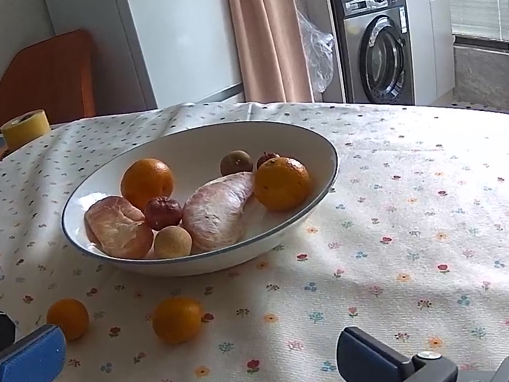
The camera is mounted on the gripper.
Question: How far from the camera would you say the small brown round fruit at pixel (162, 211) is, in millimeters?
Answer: about 290 mm

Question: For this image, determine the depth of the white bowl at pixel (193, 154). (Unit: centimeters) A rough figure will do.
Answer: about 39 cm

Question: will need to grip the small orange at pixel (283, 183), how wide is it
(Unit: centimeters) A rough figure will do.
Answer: about 4 cm

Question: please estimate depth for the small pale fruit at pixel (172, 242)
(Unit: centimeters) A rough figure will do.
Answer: about 27 cm

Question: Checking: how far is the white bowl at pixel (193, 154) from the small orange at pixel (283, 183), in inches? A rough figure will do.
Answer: about 5 in

